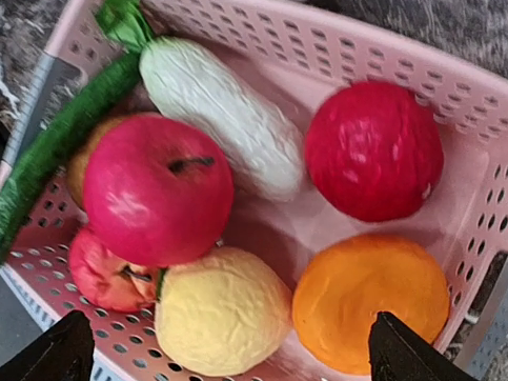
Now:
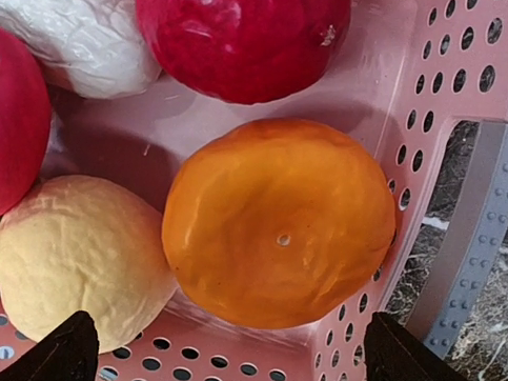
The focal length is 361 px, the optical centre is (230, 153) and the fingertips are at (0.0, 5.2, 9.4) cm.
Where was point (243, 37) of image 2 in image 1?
[378, 186]
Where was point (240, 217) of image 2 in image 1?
[351, 295]
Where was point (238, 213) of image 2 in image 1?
[350, 292]
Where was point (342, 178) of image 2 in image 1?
[419, 279]
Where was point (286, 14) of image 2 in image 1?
[405, 176]
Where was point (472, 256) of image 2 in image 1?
[490, 333]
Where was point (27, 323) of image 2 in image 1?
[182, 342]
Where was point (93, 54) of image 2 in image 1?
[268, 168]
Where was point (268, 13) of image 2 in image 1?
[395, 174]
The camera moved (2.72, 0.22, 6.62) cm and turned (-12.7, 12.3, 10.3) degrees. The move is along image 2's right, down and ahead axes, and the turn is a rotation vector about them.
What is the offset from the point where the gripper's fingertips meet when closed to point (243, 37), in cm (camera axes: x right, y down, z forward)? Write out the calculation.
In image 1: (378, 186)
Lens distortion: too large to triangulate
Estimated depth ≈ 9.2 cm
Right of the camera = (x − centre x) × depth / focal length = (243 − 230) × 9.2 / 361 = 0.3 cm
Down from the camera = (y − centre y) × depth / focal length = (37 − 153) × 9.2 / 361 = -3.0 cm
From the fingertips = (right, down, depth) − fingertips = (0.3, -3.0, 9.2) − (0.0, 5.2, 9.4) = (0.3, -8.2, -0.2) cm
Between the fingers? no
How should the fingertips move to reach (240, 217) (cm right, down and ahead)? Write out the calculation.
In image 1: (351, 295)
Lens distortion: too large to triangulate
Estimated depth ≈ 10.8 cm
Right of the camera = (x − centre x) × depth / focal length = (240 − 230) × 10.8 / 361 = 0.3 cm
Down from the camera = (y − centre y) × depth / focal length = (217 − 153) × 10.8 / 361 = 1.9 cm
From the fingertips = (right, down, depth) − fingertips = (0.3, 1.9, 10.8) − (0.0, 5.2, 9.4) = (0.3, -3.3, 1.4) cm
Between the fingers? no
